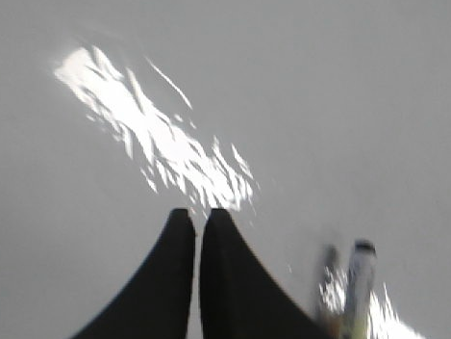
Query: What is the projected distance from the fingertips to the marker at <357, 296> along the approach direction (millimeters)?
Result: 164 mm
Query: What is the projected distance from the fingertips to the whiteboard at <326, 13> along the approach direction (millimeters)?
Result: 239 mm
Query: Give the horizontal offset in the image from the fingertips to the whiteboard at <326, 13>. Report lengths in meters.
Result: right 0.092 m
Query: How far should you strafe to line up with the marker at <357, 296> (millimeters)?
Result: right 109 mm
